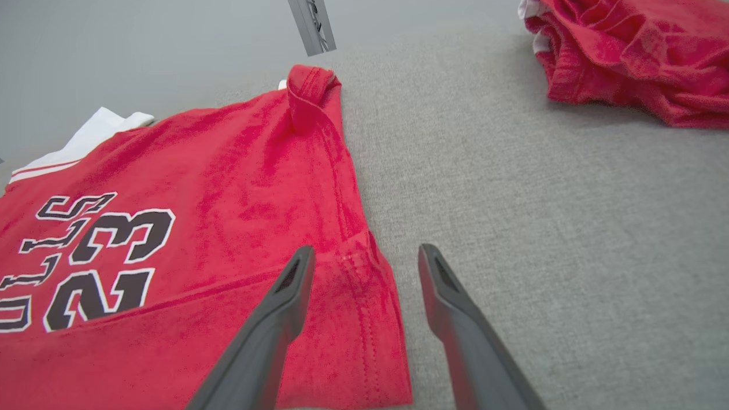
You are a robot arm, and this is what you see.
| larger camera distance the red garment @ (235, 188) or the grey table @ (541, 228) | the red garment |
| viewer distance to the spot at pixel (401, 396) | 105 millimetres |
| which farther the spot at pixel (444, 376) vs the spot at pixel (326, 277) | the spot at pixel (326, 277) |
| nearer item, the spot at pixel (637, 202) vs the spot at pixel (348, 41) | the spot at pixel (637, 202) |
